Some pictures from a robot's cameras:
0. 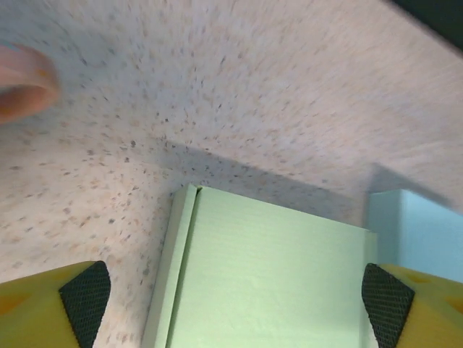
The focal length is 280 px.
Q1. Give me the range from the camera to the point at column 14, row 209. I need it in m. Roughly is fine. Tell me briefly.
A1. Roughly 0.16 m from the viewpoint.

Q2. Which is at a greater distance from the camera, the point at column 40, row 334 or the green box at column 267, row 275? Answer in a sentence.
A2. The green box at column 267, row 275 is the farther one.

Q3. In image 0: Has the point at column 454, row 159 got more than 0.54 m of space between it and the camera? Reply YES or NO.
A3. NO

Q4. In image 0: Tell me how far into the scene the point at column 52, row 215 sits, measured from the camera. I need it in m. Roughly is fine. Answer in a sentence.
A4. It's about 0.16 m away.

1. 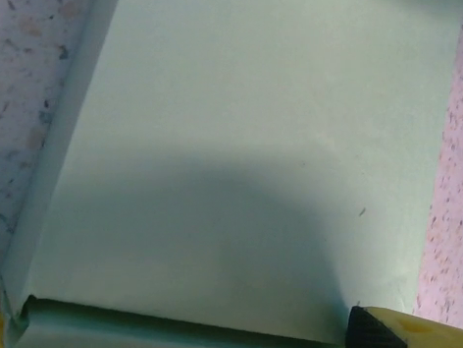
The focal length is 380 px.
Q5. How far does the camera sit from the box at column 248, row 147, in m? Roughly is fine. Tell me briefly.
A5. 0.09 m, roughly.

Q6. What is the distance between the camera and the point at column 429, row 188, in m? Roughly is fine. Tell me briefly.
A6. Roughly 0.12 m.

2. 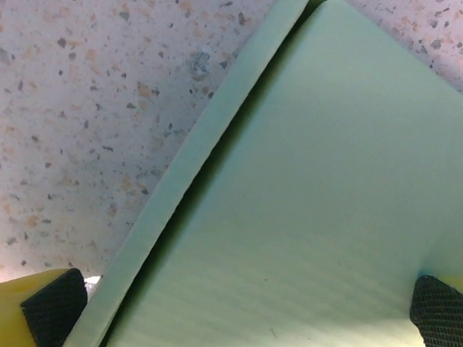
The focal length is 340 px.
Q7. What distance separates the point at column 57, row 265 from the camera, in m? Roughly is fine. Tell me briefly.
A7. Approximately 0.11 m.

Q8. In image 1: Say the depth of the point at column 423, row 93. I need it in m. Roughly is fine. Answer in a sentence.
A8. That's 0.12 m.

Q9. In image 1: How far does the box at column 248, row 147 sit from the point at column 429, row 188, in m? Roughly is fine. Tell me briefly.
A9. Around 0.06 m, point to point.

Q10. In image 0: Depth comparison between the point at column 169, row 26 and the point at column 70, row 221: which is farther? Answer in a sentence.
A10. The farther one is the point at column 169, row 26.

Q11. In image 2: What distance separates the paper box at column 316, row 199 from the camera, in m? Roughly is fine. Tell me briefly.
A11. Maybe 0.08 m.

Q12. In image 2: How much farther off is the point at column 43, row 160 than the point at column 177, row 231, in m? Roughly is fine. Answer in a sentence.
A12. I'd say 0.03 m.

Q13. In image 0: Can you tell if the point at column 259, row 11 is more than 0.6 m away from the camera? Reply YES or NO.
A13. NO

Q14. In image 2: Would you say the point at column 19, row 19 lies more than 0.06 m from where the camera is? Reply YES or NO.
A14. YES

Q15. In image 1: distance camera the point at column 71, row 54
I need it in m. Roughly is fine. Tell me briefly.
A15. Estimated at 0.10 m.

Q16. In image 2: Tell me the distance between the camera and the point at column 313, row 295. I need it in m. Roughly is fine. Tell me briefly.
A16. Close to 0.08 m.

